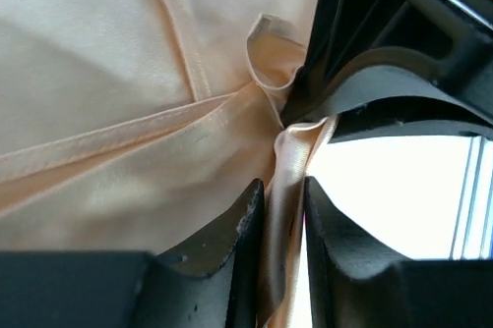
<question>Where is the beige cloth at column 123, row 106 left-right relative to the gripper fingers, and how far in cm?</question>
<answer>5.4 centimeters to the left.</answer>
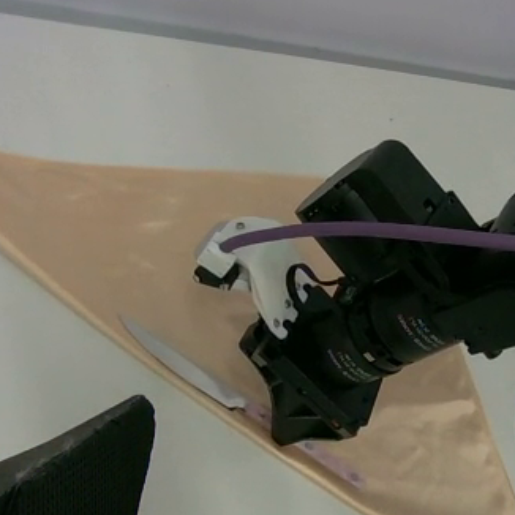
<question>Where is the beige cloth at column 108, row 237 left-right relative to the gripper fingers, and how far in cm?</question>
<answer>17.8 centimeters to the left.</answer>
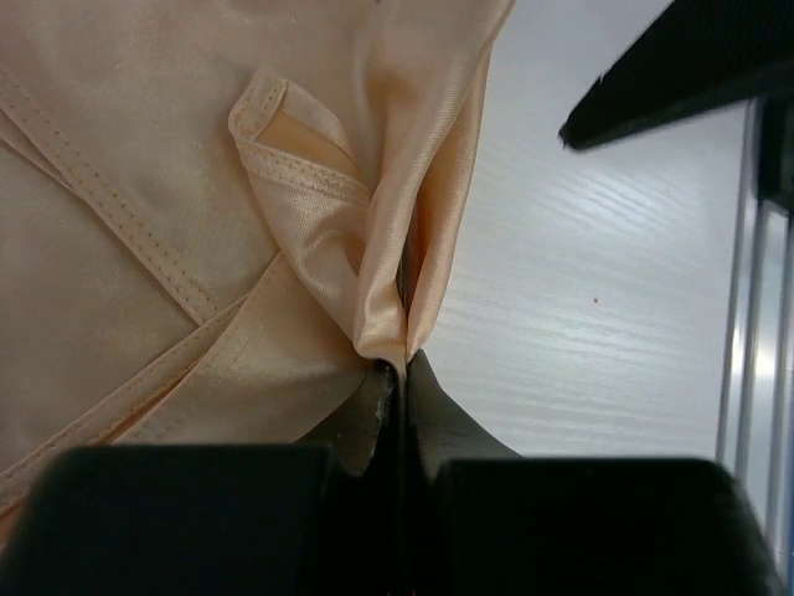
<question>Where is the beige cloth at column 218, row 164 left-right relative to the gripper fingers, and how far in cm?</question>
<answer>4.8 centimeters to the left.</answer>
